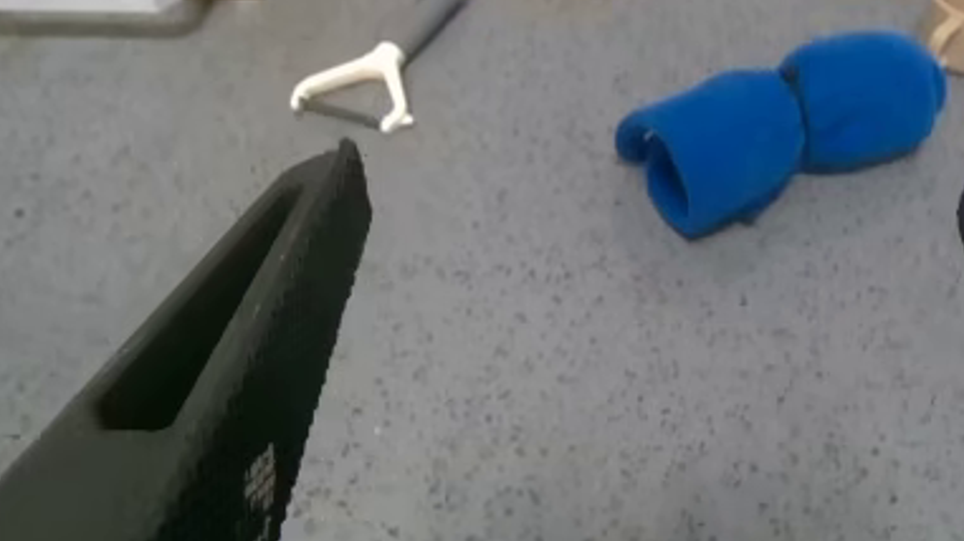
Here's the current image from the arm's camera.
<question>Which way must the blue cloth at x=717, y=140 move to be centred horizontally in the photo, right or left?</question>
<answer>Left.</answer>
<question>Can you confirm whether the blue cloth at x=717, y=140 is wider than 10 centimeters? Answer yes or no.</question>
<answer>No.</answer>
